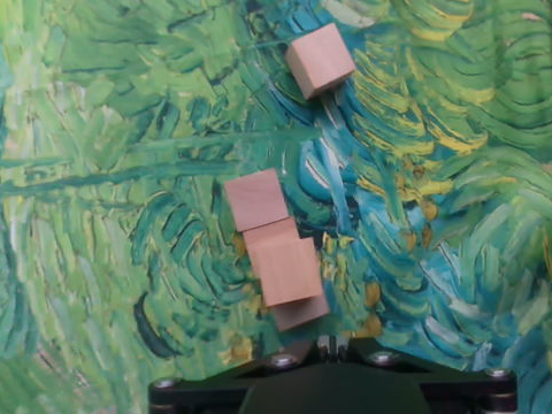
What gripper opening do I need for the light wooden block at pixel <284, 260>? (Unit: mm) 31 mm
